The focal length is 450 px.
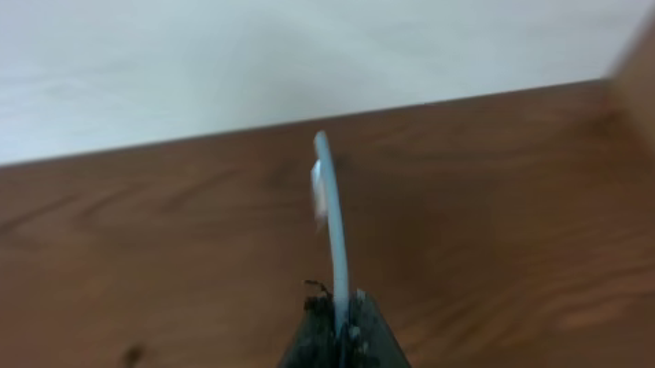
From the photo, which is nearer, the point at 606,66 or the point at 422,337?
the point at 422,337

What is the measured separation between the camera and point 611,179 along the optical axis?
61.1 cm

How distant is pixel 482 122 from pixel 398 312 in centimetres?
31.7

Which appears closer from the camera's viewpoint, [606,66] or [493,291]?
[493,291]

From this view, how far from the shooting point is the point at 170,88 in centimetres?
54.2

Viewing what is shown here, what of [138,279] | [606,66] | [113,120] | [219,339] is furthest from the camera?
[606,66]

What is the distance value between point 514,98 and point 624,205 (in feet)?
0.711

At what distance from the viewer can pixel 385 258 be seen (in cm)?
54.1

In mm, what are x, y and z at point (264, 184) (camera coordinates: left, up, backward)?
(83, -1, -590)

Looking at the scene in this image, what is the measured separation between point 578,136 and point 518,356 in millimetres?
346

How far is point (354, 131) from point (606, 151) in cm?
36.5

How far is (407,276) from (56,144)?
1.574 ft

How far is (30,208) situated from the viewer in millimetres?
561

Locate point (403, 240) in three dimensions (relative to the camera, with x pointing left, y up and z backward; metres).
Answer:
(-0.094, -0.070, -0.554)

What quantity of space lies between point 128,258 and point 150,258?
25 mm

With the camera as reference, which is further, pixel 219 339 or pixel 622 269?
pixel 622 269

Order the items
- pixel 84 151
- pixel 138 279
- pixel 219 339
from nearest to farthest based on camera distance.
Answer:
pixel 219 339 < pixel 138 279 < pixel 84 151

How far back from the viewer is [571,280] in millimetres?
532

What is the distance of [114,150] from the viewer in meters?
0.611

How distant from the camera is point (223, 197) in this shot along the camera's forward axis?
579mm

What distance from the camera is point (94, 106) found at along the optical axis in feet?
1.768

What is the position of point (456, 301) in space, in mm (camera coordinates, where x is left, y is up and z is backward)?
(-149, -136, -516)

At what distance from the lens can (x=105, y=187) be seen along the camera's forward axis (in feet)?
1.901
